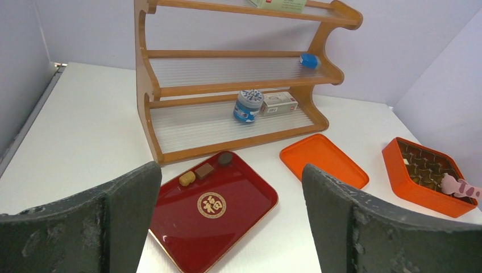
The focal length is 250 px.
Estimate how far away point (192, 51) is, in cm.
54.6
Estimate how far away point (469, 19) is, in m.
0.763
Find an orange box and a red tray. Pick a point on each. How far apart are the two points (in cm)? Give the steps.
Orange box: at (418, 190), depth ≈ 59.3 cm
Red tray: at (238, 222), depth ≈ 46.1 cm
Offset in the image plane ≈ 43.9 cm
Depth offset = 59.3 - 46.1 = 13.2 cm
Distance = √(offset in the image plane² + depth offset²) = √(43.9² + 13.2²) = 45.8 cm
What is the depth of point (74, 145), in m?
0.487
